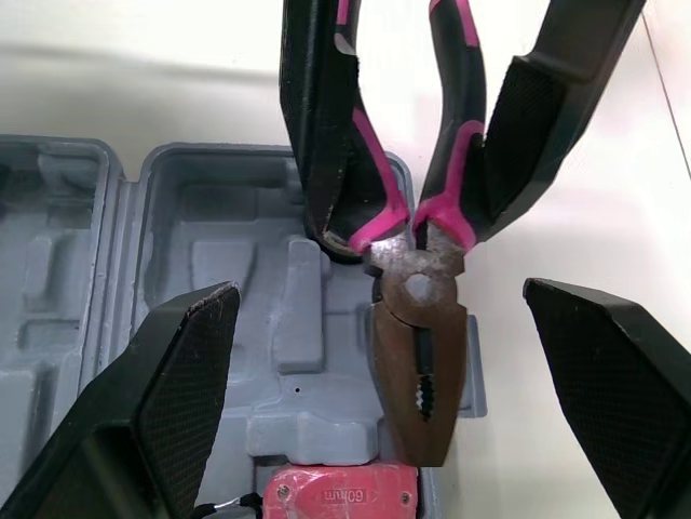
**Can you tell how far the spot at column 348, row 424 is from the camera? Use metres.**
0.171

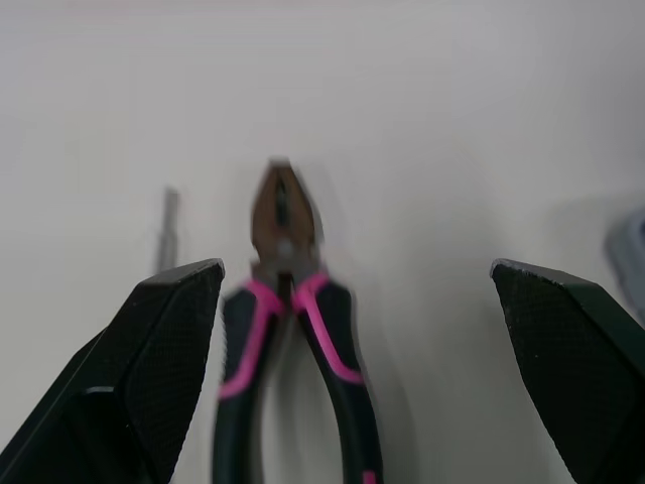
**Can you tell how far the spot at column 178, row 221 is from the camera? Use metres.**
0.189

